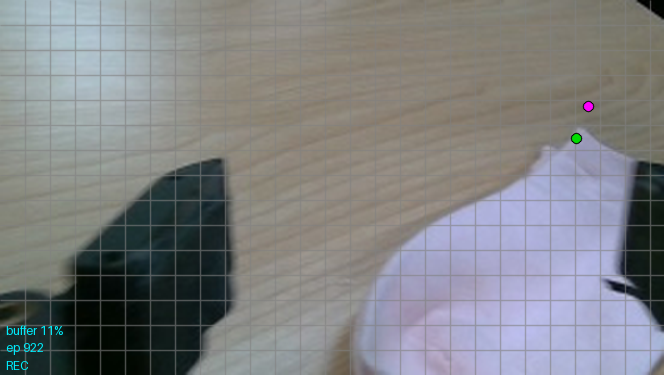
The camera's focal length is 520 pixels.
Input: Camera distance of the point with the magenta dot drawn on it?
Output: ~0.299 m
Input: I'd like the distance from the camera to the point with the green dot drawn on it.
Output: ~0.236 m
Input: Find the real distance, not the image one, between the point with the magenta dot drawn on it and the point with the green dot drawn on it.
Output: ~0.078 m
